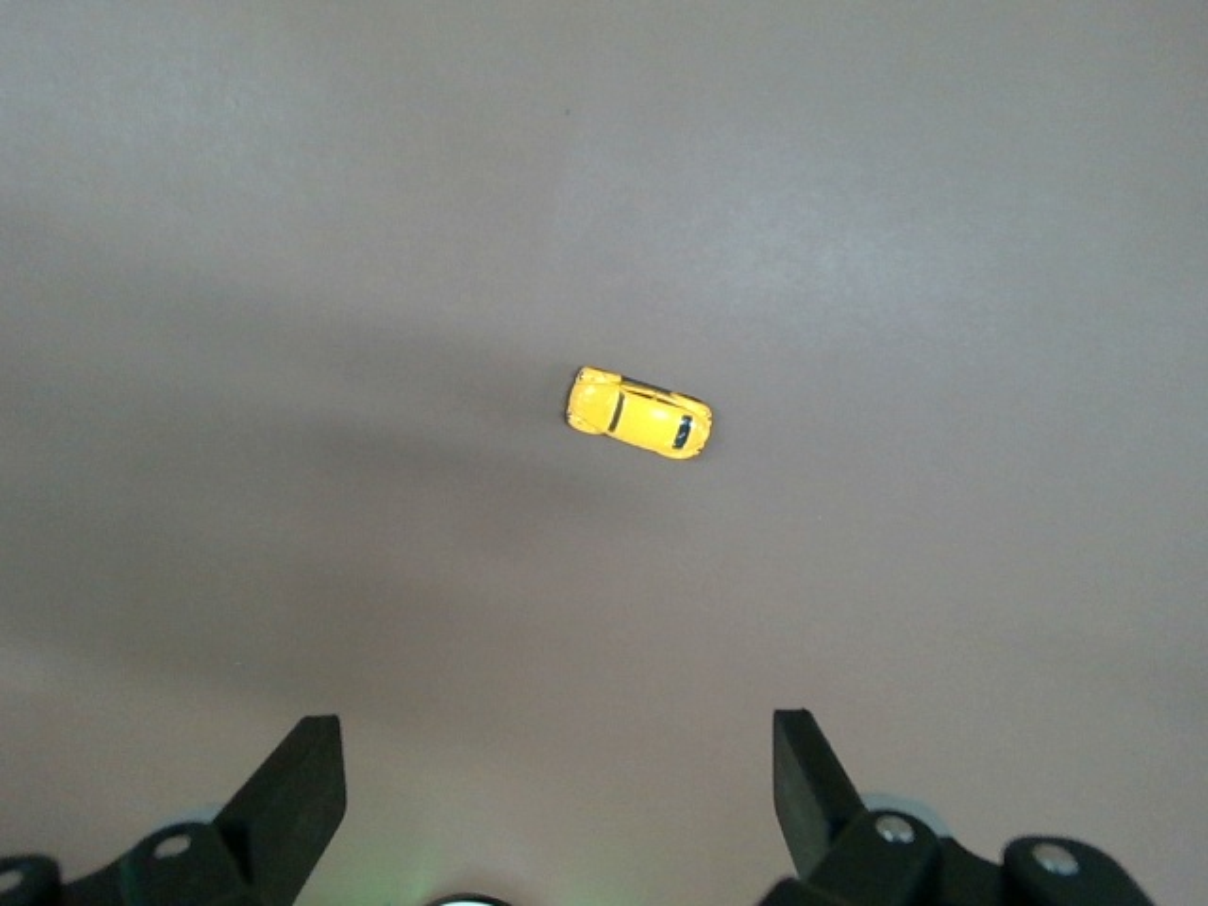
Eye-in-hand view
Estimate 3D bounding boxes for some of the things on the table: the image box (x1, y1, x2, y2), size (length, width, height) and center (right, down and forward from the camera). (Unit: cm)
1. yellow toy car: [566, 366, 712, 459]; [10.2, 4.5, 4.4]; [2.7, -3.0, 53.4] cm

